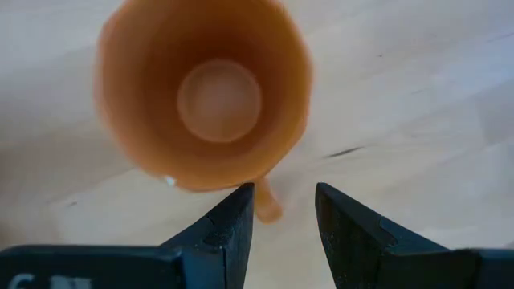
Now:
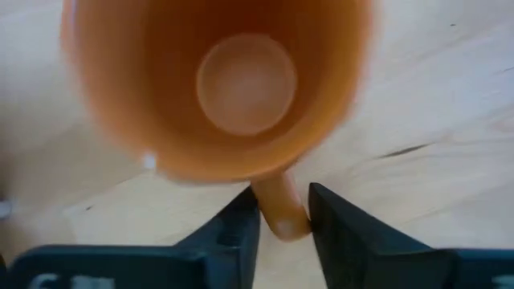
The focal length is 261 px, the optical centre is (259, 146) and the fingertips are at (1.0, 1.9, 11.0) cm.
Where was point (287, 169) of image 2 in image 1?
[264, 176]
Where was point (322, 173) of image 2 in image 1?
[283, 170]
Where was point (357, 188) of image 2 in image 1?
[310, 180]
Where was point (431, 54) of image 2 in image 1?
[363, 78]
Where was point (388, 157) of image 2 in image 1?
[331, 157]
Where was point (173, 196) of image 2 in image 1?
[158, 190]
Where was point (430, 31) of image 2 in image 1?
[363, 59]
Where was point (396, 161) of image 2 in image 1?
[337, 160]
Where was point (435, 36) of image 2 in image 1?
[366, 64]
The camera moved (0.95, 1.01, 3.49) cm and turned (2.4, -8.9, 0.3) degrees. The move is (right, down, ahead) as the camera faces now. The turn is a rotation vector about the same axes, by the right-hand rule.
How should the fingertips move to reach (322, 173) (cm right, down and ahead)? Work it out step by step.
In image 1: (283, 170)
Lens distortion: small
Corrected for the turn = (283, 170) rotated by (-2.4, 8.9, -0.3) degrees = (325, 182)
Disparity in y = 182 - 173 = 9 px, too small to triangulate
Estimated depth ≈ 16.7 cm
Right of the camera = (x - centre x) * depth / focal length = (322 - 259) * 16.7 / 261 = 4.0 cm
Down from the camera = (y - centre y) * depth / focal length = (173 - 146) * 16.7 / 261 = 1.7 cm
From the fingertips = (right, down, depth) - fingertips = (4.0, 1.7, 16.7) - (1.0, 1.9, 11.0) = (3.0, -0.2, 5.7) cm
Would the fingertips close on that exact spot? no
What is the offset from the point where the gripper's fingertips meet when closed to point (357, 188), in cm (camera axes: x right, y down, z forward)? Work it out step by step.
In image 1: (310, 180)
Lens distortion: small
Corrected for the turn = (310, 180) rotated by (-2.4, 8.9, -0.3) degrees = (354, 193)
Disparity in y = 193 - 188 = 5 px, too small to triangulate
Estimated depth ≈ 16.6 cm
Right of the camera = (x - centre x) * depth / focal length = (357 - 259) * 16.6 / 261 = 6.2 cm
Down from the camera = (y - centre y) * depth / focal length = (188 - 146) * 16.6 / 261 = 2.7 cm
From the fingertips = (right, down, depth) - fingertips = (6.2, 2.7, 16.6) - (1.0, 1.9, 11.0) = (5.2, 0.8, 5.6) cm
Would the fingertips close on that exact spot? no
